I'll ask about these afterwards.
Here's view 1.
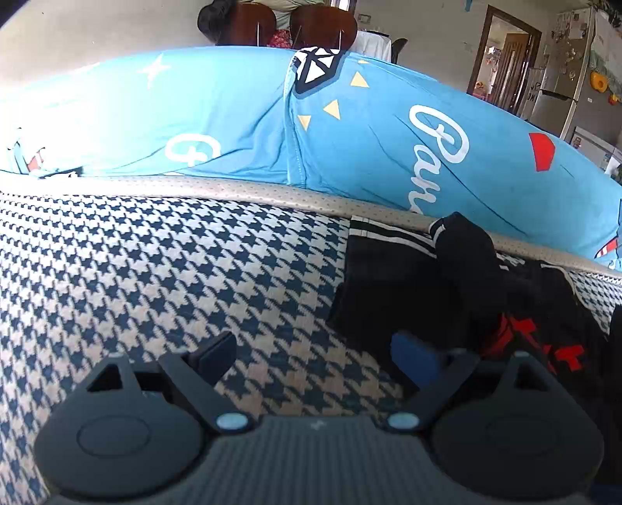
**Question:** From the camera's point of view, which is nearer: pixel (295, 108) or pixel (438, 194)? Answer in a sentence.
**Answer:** Between pixel (438, 194) and pixel (295, 108), the nearer to the camera turns out to be pixel (295, 108).

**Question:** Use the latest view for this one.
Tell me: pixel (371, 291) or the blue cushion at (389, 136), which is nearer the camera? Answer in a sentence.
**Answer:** When pixel (371, 291) and the blue cushion at (389, 136) are compared by distance to the camera, the closer is pixel (371, 291).

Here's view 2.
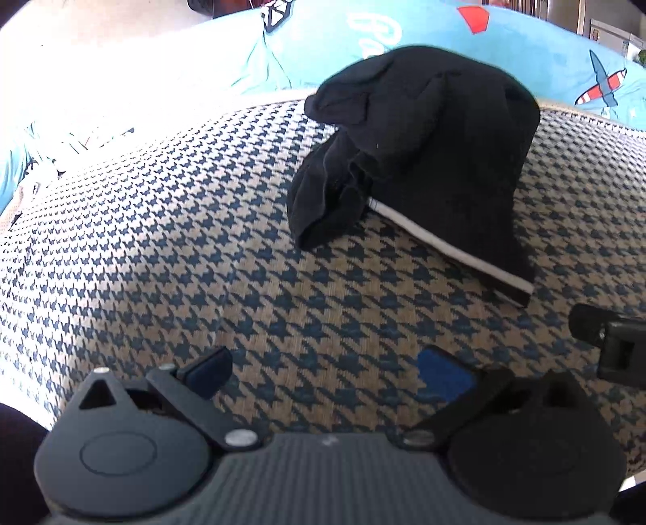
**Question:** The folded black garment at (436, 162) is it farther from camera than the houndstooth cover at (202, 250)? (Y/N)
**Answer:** N

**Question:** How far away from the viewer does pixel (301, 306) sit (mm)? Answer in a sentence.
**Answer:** In this image, the depth of pixel (301, 306) is roughly 206 millimeters.

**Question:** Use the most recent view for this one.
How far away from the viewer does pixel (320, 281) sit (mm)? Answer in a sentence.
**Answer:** The image puts pixel (320, 281) at a depth of 217 millimeters.

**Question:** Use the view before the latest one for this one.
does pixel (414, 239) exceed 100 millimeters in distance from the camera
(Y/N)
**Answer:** Y

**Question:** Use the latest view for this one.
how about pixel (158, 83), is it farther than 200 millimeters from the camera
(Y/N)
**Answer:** Y

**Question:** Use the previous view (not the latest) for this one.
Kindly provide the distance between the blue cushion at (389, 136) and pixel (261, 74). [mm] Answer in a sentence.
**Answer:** Going straight from the blue cushion at (389, 136) to pixel (261, 74) covers 162 millimeters.

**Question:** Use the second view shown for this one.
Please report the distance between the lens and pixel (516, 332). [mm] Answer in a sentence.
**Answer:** The image puts pixel (516, 332) at a depth of 170 millimeters.

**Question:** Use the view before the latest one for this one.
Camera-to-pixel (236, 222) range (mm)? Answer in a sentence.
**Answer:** Looking through the camera, pixel (236, 222) is about 276 millimeters away.

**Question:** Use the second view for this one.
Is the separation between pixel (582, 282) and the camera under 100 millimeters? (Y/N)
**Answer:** N

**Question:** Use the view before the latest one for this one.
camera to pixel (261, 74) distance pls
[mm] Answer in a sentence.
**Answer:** The camera sees pixel (261, 74) at a depth of 266 millimeters.

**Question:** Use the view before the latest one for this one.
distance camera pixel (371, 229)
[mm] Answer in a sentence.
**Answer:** The camera sees pixel (371, 229) at a depth of 285 millimeters.

